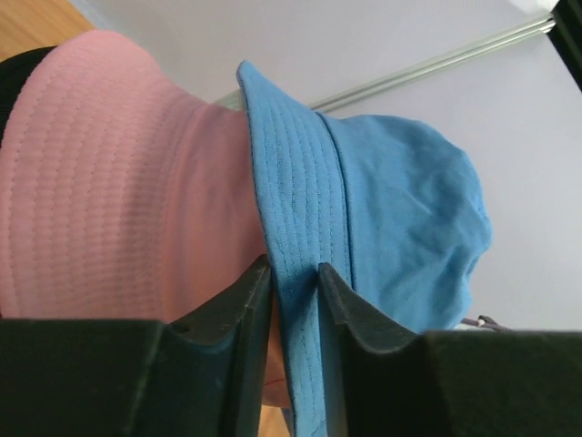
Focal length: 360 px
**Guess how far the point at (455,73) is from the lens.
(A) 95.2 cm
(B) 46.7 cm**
(A) 95.2 cm

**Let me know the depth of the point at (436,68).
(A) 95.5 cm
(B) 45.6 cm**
(A) 95.5 cm

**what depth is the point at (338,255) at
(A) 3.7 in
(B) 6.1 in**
(B) 6.1 in

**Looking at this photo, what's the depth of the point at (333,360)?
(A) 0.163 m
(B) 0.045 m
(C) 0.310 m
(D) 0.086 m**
(D) 0.086 m

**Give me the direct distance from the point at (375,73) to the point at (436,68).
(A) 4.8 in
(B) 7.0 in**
(B) 7.0 in

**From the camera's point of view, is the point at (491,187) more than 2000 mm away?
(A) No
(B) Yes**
(A) No

